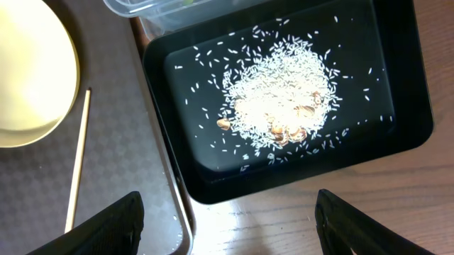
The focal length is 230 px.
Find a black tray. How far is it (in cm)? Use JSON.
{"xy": [371, 38], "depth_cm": 26.3}
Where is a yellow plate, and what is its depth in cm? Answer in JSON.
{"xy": [38, 55], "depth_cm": 26.9}
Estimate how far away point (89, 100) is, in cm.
28.0
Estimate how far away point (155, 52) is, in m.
0.248
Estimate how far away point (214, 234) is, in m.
0.310
